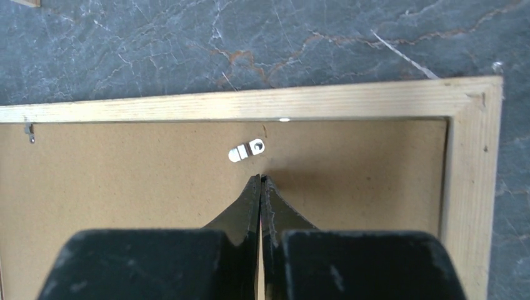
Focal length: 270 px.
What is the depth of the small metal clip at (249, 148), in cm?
16.5
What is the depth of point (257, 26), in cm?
15.9
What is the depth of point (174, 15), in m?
0.183
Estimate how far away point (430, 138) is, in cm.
12.0
